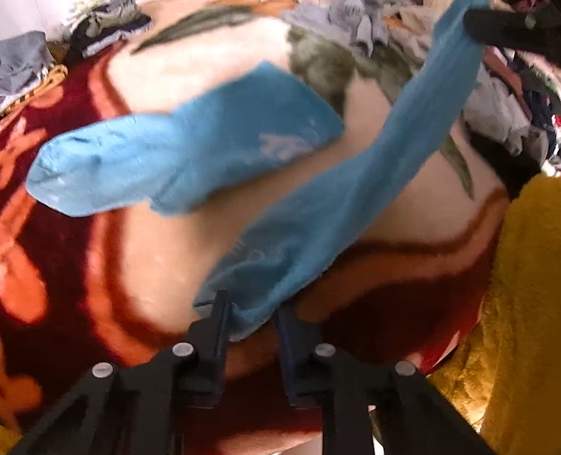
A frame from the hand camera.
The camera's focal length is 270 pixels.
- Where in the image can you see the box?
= box not found
- Give me the depth of point (180, 287). Answer in inches.
= 5.6
- Find the blanket. Give the pixel, then the depth in inches.
= (157, 79), 8.3 in
